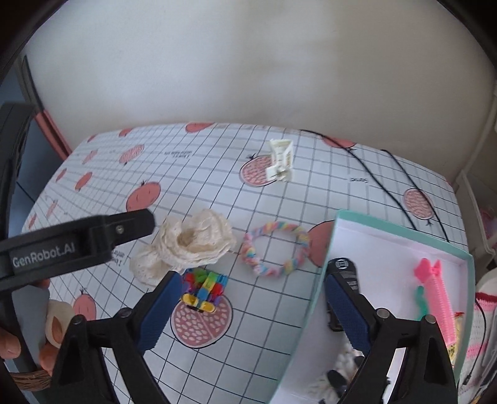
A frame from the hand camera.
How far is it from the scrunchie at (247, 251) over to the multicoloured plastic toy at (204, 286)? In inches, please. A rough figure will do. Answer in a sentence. It's about 2 inches.
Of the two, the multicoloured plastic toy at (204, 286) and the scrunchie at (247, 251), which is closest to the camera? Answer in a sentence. The multicoloured plastic toy is closer.
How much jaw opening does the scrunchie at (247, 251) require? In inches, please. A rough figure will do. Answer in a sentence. I'd say 3 inches.
